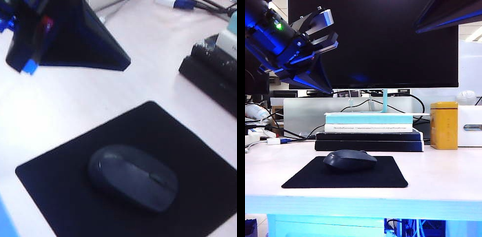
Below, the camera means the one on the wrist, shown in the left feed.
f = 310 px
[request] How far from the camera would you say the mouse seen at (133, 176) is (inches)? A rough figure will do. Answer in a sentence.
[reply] The estimated depth of the mouse seen at (133, 176) from the camera is 13 inches.
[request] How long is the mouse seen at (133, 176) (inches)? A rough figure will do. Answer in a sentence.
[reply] Lengthwise, the mouse seen at (133, 176) comes in at around 4 inches.
